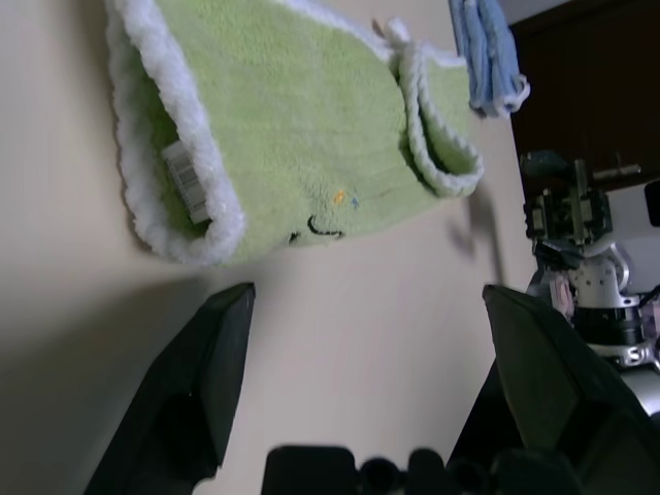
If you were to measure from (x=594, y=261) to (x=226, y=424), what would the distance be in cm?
35.7

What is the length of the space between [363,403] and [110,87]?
187 millimetres

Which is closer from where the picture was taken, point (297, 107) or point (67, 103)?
point (67, 103)

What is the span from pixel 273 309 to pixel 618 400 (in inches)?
4.97

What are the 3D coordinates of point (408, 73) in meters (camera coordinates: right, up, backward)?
(0.050, 0.112, -0.252)

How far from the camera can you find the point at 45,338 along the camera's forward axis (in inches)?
3.98

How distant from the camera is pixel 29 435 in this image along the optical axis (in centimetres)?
9.6

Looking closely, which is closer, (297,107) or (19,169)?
(19,169)

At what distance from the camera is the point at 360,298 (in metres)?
0.233

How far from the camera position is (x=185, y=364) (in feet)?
0.271

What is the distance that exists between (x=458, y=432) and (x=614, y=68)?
1.636m

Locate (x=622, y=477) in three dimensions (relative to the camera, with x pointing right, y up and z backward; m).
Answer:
(0.049, -0.038, -0.068)

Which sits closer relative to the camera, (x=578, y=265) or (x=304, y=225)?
(x=304, y=225)

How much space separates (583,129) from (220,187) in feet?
6.003

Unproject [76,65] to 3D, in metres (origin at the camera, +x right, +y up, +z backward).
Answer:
(-0.071, 0.053, -0.114)

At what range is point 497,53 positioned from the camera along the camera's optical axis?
1.514ft

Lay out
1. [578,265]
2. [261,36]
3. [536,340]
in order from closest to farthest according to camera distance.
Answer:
[536,340]
[261,36]
[578,265]

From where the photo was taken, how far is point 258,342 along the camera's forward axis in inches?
6.42

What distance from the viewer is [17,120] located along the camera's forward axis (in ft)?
0.332

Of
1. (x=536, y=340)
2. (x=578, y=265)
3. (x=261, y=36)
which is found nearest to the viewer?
(x=536, y=340)

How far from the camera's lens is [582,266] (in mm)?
351

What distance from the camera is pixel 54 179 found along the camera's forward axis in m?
0.106
